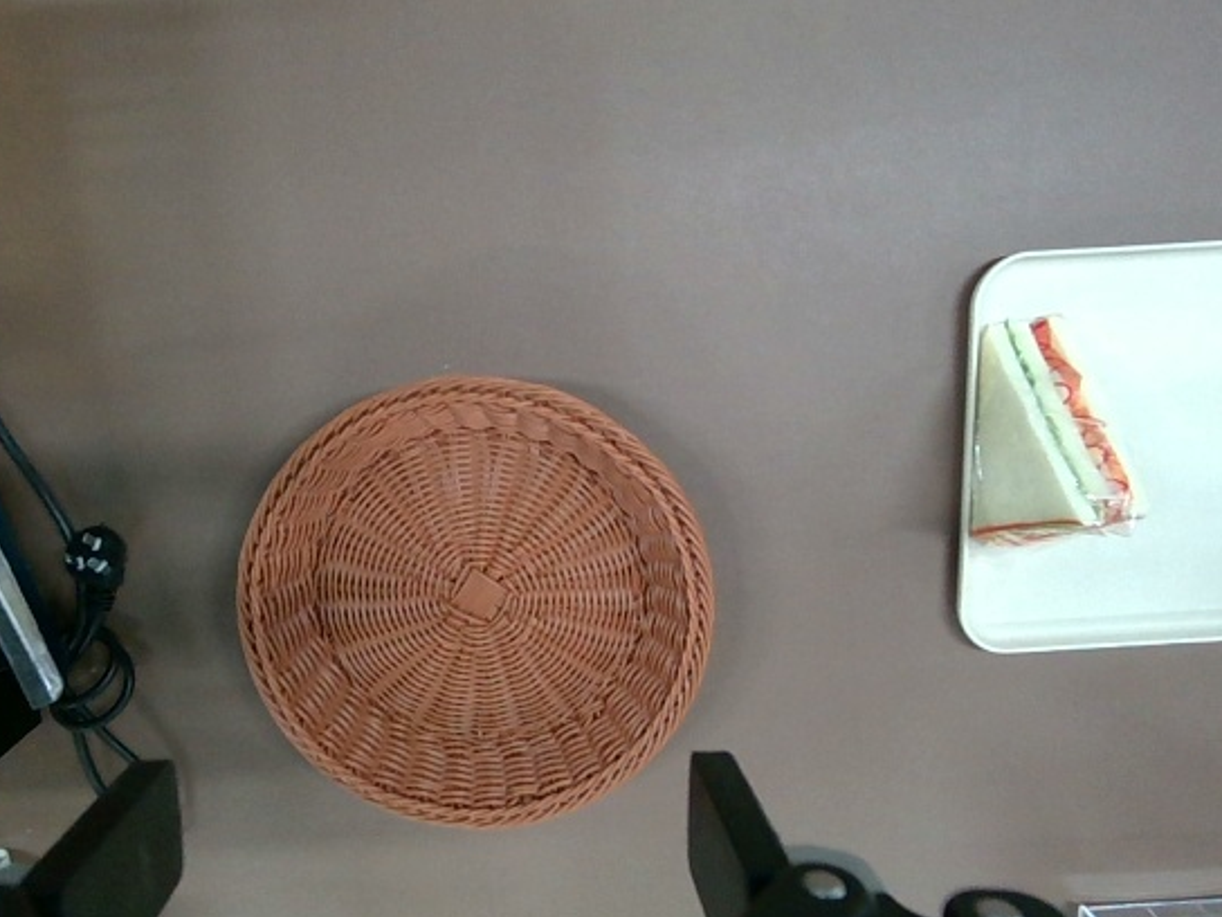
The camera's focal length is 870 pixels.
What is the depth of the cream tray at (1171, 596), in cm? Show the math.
Actual size: about 26.8 cm
Edge pixels: (1107, 248), (1107, 648)
Apparent size = 648 - 248 = 400 px
Depth = focal length * actual size / apparent size = 870 * 26.8 / 400 = 58.3 cm
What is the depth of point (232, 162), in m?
0.537
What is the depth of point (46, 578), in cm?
58.9
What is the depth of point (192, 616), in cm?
59.5
